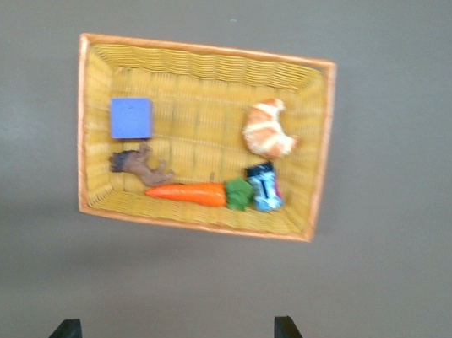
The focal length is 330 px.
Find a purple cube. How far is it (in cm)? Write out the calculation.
Position in the image: (130, 113)
Edge pixels: (111, 118), (151, 118)
Size in the image = 151 − 111 = 40 px
True size ≈ 6.4 cm
Depth = focal length × true size / size in the image = 330 × 6.4 / 40 = 52.8 cm
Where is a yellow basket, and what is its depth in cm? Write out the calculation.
Position in the image: (202, 88)
Edge pixels: (79, 123), (327, 152)
Size in the image = √((327 − 79)² + (152 − 123)²) = 250 px
True size ≈ 39.5 cm
Depth = focal length × true size / size in the image = 330 × 39.5 / 250 = 52.1 cm
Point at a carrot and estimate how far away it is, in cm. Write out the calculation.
Position in the image: (209, 194)
Edge pixels: (146, 194), (225, 194)
Size in the image = 225 − 146 = 79 px
True size ≈ 14.0 cm
Depth = focal length × true size / size in the image = 330 × 14.0 / 79 = 58.5 cm
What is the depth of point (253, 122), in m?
0.533
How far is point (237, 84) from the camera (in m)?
0.557
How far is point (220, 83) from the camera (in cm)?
55.8
